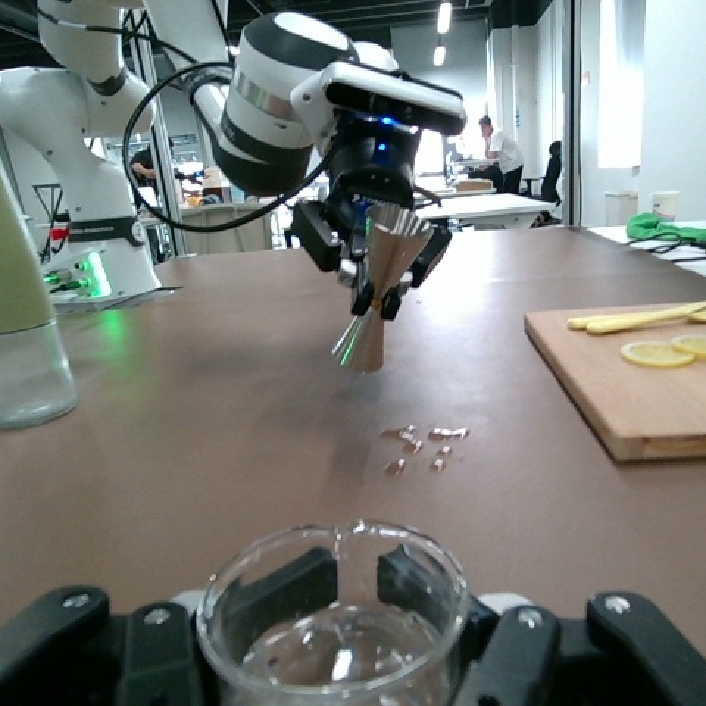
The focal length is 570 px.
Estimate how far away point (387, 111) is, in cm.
41.8
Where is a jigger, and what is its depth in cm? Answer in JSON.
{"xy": [396, 234], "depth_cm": 34.2}
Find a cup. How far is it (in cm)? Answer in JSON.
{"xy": [344, 617], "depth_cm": 13.8}
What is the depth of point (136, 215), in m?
1.048
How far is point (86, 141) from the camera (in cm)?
94.2
